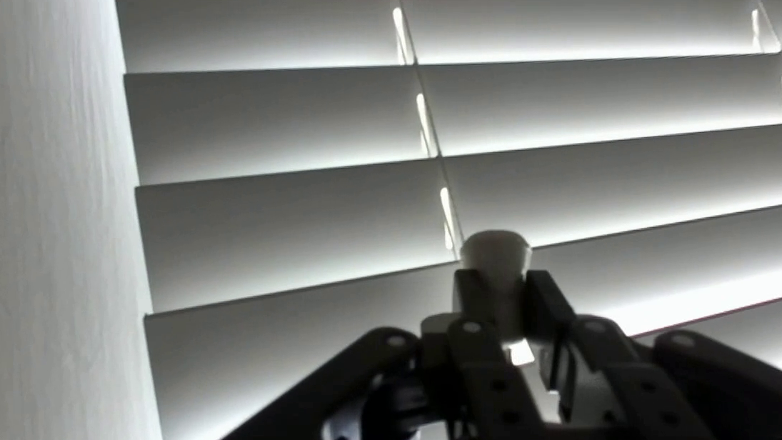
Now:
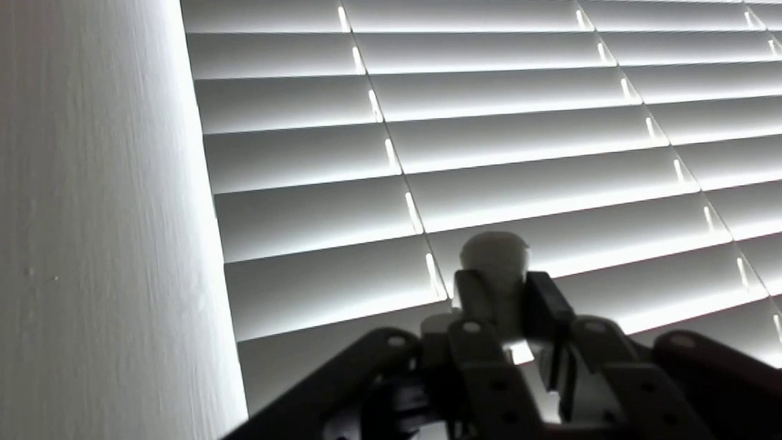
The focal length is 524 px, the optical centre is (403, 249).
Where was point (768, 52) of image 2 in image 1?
out of view
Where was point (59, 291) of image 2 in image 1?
out of view
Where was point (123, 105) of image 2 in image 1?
out of view
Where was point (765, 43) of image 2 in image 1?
out of view
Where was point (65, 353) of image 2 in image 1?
out of view
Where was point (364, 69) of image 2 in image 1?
out of view
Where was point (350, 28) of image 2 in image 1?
out of view
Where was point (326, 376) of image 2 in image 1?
on the gripper
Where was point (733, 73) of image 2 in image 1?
out of view
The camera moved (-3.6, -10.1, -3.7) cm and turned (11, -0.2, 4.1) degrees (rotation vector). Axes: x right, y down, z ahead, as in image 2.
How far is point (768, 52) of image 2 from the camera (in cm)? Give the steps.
Match in image 1: out of view, so can't triangulate
Depth: about 52.8 cm
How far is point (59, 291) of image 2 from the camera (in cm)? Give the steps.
Match in image 1: out of view, so can't triangulate
Depth: about 28.3 cm
